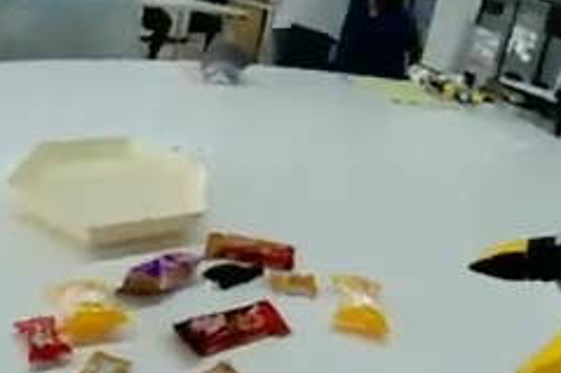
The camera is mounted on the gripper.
**Question:** The yellow packet located at (88, 313) — how wide is it in reality (cm)? Digits only.
**Answer:** 4.0

**Question:** Which would the camera see as farther away: the beige container located at (104, 191) or the red packet located at (233, 327)?
**Answer:** beige container

